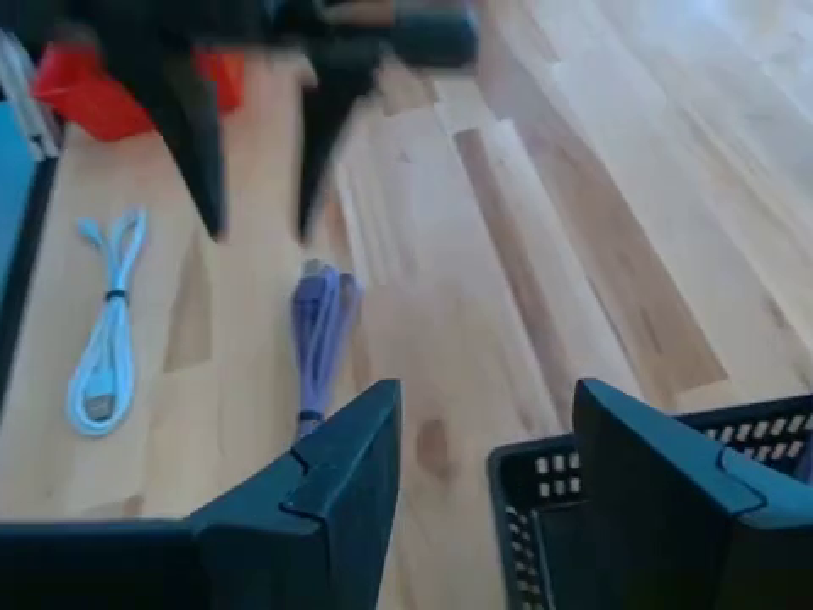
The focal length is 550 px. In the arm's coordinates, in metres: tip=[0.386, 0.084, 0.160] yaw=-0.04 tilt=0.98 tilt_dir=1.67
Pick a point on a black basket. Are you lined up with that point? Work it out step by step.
Black basket: at (561, 539)
Where the gripper would land, going straight down: (543, 556)
Error right in the picture ≈ 0.009 m
Error up in the picture ≈ 0.007 m
Picture right, in the arm's axes = (cos(yaw), sin(yaw)) = (cos(-0.04), sin(-0.04)) = (0.999, -0.040)
Picture up, in the arm's axes = (-sin(yaw), cos(yaw)) = (0.040, 0.999)
Move = error right · picture right + error up · picture up = 0.009 · (0.999, -0.040) + 0.007 · (0.040, 0.999) = (0.009, 0.007) m
New position = tip + move = (0.386, 0.084) + (0.009, 0.007) = (0.395, 0.091) m
Distance to move = √(0.009² + 0.007²) = 0.011 m
Lined up (within 0.02 m)? 0.011 < 0.02, so yes
